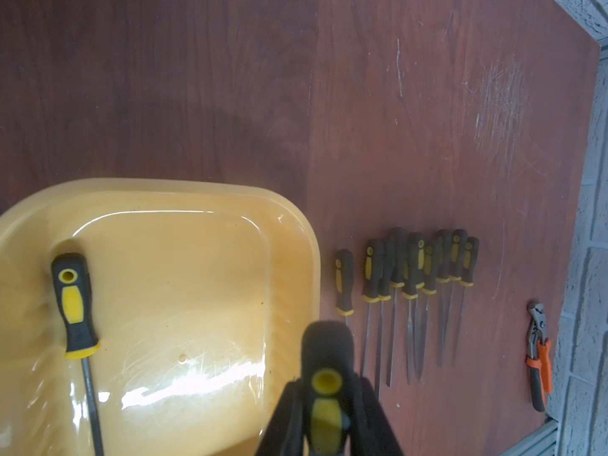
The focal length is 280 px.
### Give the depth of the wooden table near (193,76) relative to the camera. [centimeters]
21.0 centimeters

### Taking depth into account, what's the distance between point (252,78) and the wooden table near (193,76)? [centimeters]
4.3 centimeters

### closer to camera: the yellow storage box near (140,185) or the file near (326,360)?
the file

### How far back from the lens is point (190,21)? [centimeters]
20.6 centimeters

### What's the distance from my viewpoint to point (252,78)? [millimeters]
227 millimeters

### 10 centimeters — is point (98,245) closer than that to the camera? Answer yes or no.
no

